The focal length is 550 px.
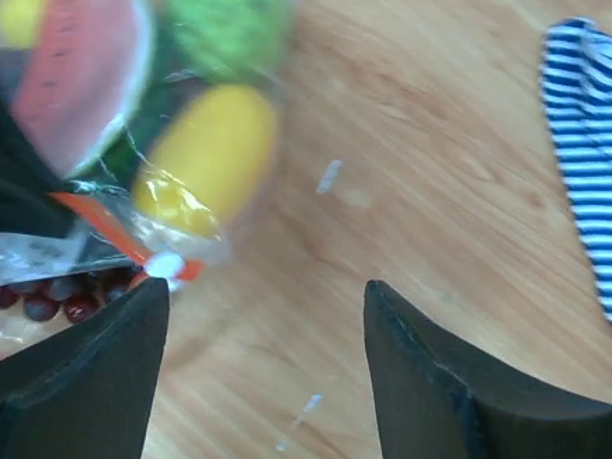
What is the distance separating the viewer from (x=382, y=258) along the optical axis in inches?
13.82

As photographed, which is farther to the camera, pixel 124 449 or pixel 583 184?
pixel 583 184

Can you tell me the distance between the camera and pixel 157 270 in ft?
0.776

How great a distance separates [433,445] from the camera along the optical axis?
8.1 cm

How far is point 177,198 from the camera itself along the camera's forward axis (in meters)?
0.262

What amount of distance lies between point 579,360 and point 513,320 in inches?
1.77

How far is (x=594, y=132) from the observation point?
13.85 inches

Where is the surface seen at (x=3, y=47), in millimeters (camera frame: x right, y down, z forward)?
(-159, -96, 278)

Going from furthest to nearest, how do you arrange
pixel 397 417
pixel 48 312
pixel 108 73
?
pixel 48 312
pixel 108 73
pixel 397 417

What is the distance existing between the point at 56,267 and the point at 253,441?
0.508ft

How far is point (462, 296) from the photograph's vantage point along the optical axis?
13.62 inches

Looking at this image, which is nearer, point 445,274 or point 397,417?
point 397,417

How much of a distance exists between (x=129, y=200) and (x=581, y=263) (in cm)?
27.7

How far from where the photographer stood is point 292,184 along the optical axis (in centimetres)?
36.2

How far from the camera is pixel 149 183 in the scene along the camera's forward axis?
262 mm

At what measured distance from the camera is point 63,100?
0.263 meters

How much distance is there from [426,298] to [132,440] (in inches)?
10.09

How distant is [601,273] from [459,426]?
314 mm

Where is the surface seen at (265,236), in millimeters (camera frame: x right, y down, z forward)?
(-26, 5, 354)

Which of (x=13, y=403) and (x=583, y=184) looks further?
(x=583, y=184)

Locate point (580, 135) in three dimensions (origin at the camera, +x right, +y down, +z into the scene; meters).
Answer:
(0.177, -0.061, 0.355)

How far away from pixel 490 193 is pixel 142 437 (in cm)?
29.3

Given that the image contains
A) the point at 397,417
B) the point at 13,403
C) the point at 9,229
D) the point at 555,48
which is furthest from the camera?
the point at 555,48
